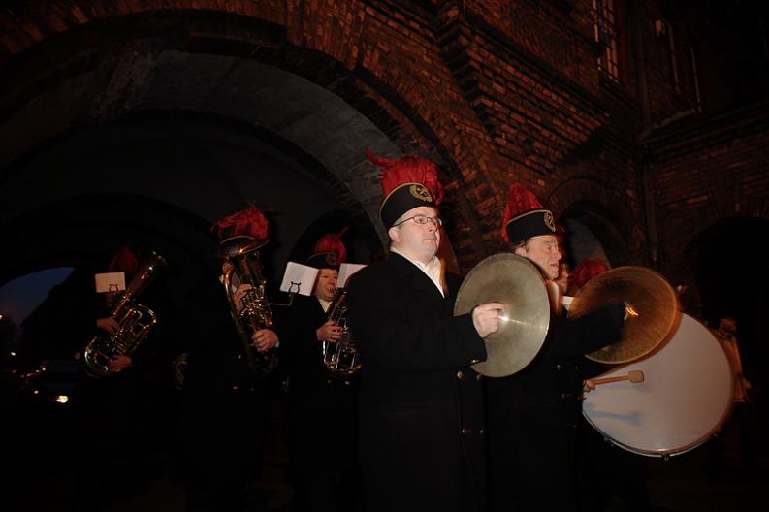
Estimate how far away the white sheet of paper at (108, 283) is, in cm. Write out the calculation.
Edge pixels: (94, 283), (125, 281)
True size: about 32.4 cm
Apparent size = sqrt((125 - 94)^2 + (283 - 281)^2) = 31 px
Focal length: about 440 px
Distance from the camera = focal length * true size / apparent size = 440 * 32.4 / 31 = 459.9 cm
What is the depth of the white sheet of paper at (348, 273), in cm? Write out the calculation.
Edge pixels: (337, 288), (361, 264)
True size: about 32.6 cm
Apparent size = sqrt((361 - 337)^2 + (288 - 264)^2) = 34 px
Distance from the camera = focal length * true size / apparent size = 440 * 32.6 / 34 = 421.9 cm
